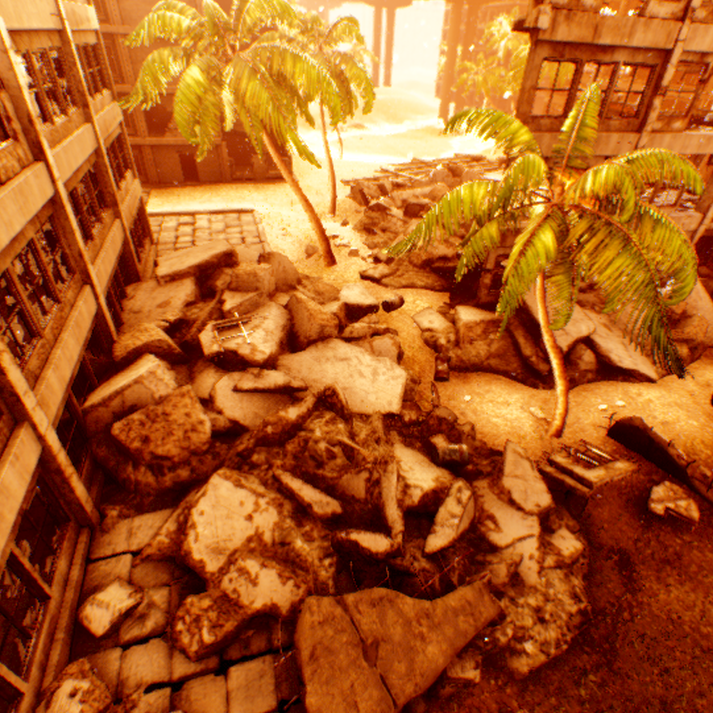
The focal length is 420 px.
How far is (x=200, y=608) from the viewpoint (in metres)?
7.92

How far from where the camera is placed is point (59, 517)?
8591 mm

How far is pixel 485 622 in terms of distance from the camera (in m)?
7.79

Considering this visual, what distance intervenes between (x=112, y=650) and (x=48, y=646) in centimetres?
98

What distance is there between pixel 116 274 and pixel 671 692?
17959 millimetres

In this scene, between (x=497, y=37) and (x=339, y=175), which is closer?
(x=339, y=175)

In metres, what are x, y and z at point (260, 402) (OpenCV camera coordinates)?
(-2.55, 1.21, 11.50)

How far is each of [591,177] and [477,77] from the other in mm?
60804

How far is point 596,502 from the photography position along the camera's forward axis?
36.1 feet

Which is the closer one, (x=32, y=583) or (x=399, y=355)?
(x=32, y=583)

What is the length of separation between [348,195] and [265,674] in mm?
28579

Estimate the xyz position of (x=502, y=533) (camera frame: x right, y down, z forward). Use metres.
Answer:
(3.39, 4.04, 9.73)

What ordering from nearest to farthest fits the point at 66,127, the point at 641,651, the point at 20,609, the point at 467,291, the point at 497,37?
1. the point at 20,609
2. the point at 641,651
3. the point at 66,127
4. the point at 467,291
5. the point at 497,37

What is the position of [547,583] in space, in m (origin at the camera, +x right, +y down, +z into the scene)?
(4.19, 4.92, 9.23)

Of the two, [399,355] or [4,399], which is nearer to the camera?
[4,399]

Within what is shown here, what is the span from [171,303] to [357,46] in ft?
258

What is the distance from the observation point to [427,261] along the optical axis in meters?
19.5

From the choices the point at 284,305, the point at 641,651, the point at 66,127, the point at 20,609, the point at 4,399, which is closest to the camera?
the point at 4,399

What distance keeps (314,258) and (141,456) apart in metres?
13.7

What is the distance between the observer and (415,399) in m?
14.0

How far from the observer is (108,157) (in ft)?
50.5

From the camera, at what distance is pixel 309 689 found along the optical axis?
664 cm

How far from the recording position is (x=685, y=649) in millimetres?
8555
